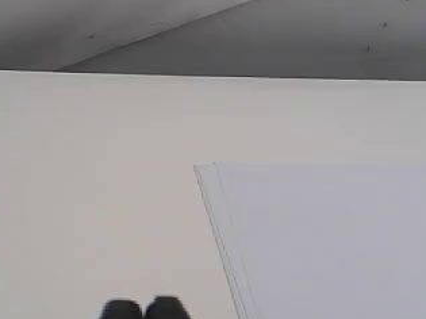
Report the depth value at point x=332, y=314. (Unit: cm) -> Approximately 41.4 centimetres.
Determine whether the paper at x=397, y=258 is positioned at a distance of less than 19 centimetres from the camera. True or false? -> False.
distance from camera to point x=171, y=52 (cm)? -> Approximately 78.5 centimetres.
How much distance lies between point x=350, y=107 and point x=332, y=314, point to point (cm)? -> Approximately 30.3 centimetres.
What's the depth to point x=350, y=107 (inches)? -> Approximately 26.5 inches.
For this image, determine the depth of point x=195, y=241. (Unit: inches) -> Approximately 18.0 inches.
